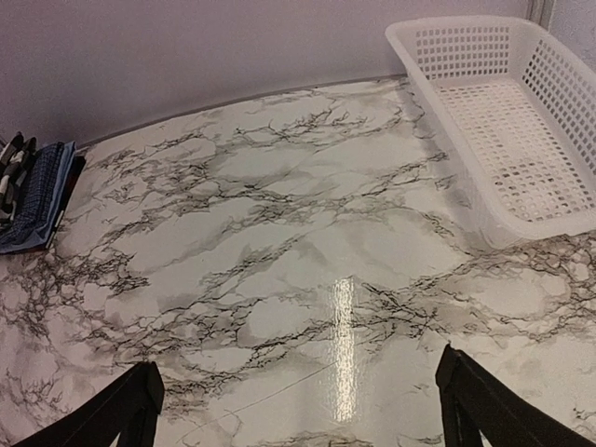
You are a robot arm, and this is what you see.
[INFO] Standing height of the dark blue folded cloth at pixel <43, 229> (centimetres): 5
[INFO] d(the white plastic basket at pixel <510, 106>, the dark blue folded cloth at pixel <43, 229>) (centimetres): 78
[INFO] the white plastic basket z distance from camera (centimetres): 38
